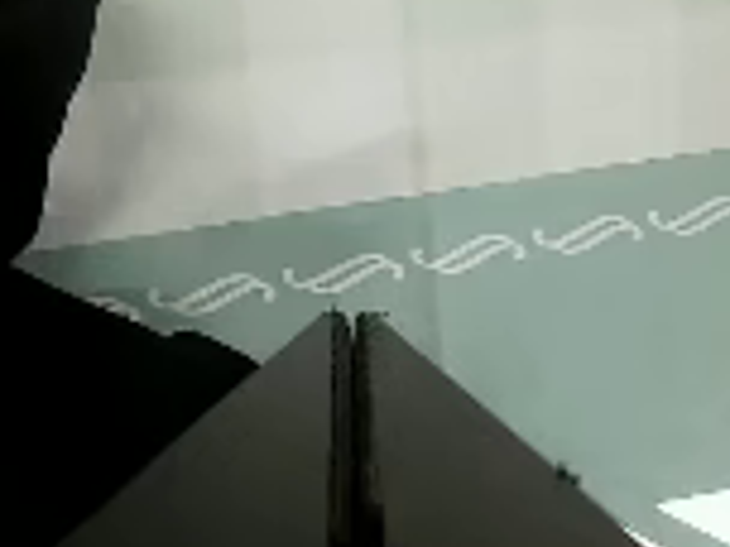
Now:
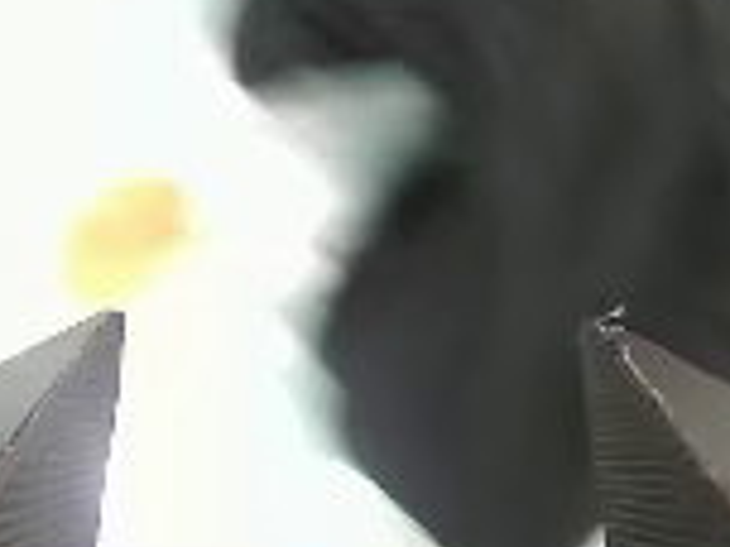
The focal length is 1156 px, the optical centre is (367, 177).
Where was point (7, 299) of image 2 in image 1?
out of view
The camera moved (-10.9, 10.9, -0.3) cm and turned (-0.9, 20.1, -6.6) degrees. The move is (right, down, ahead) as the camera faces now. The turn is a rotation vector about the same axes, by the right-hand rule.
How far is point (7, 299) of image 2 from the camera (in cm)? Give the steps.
Match in image 1: out of view, so can't triangulate
Depth ≈ 27.3 cm
